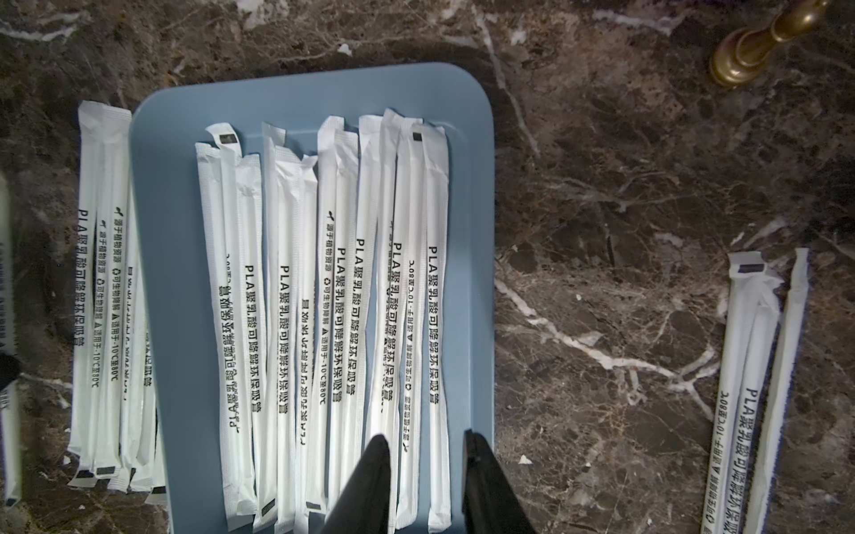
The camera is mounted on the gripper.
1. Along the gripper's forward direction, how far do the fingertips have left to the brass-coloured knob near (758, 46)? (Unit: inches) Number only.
4.6
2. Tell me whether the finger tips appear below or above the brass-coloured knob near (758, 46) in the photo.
below
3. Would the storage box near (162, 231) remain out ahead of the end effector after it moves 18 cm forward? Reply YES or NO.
NO
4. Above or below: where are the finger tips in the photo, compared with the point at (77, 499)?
above
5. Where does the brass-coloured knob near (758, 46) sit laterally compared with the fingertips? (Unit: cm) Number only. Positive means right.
+16.2
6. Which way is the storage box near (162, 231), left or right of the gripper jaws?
left
